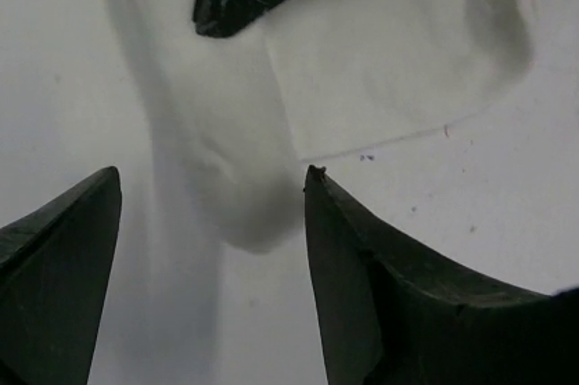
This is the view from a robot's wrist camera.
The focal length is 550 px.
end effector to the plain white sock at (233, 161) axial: 3.8 cm
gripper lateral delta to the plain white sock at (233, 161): 0.6 cm right
